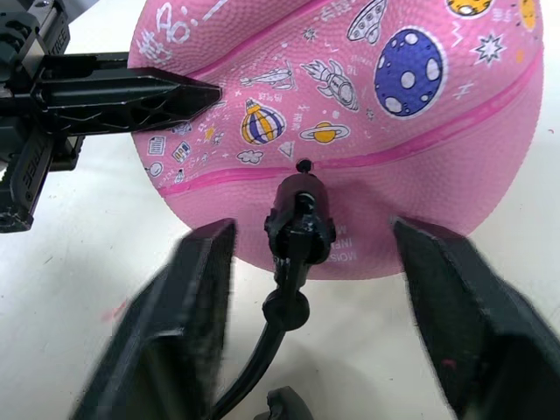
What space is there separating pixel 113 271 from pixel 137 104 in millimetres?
164

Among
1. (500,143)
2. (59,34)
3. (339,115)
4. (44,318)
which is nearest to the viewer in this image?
(500,143)

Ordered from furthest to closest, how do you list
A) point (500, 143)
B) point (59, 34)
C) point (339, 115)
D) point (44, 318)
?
point (44, 318)
point (59, 34)
point (339, 115)
point (500, 143)

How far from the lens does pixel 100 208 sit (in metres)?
0.303

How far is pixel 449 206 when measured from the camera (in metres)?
0.098

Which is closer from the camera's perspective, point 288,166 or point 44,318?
point 288,166

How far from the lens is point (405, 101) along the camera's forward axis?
0.292 feet

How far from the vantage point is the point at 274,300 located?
0.107 metres

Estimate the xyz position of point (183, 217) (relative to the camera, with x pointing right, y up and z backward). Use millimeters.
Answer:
(-45, -5, -160)

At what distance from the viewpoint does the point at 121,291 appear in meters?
0.244

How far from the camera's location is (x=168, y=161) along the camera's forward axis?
0.159m

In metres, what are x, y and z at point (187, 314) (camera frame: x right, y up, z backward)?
(-0.017, -0.019, -0.062)

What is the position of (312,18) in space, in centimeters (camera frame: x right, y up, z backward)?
(1.1, 6.2, -11.1)

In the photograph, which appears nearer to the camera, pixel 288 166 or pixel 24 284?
pixel 288 166

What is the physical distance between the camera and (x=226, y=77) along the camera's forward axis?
0.140 m

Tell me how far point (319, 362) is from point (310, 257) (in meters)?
0.103

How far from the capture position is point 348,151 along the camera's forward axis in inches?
4.57

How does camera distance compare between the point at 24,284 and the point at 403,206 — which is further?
the point at 24,284

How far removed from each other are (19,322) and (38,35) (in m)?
0.217

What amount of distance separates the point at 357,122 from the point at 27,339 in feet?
0.899

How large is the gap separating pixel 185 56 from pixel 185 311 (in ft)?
0.343

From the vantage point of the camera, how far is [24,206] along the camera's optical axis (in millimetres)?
126
